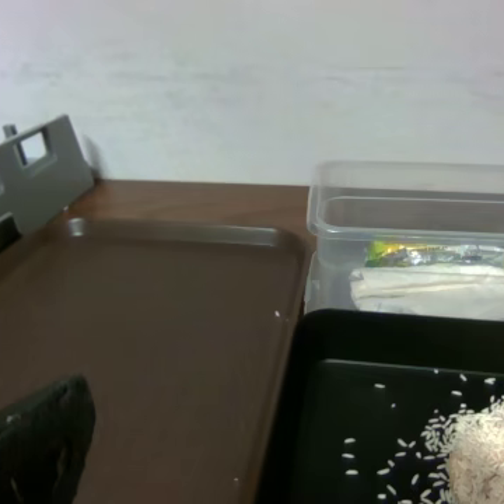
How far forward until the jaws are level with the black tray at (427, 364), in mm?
Around 194 mm
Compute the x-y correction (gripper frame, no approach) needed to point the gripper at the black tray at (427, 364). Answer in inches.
Right 3.3 in; down 5.6 in
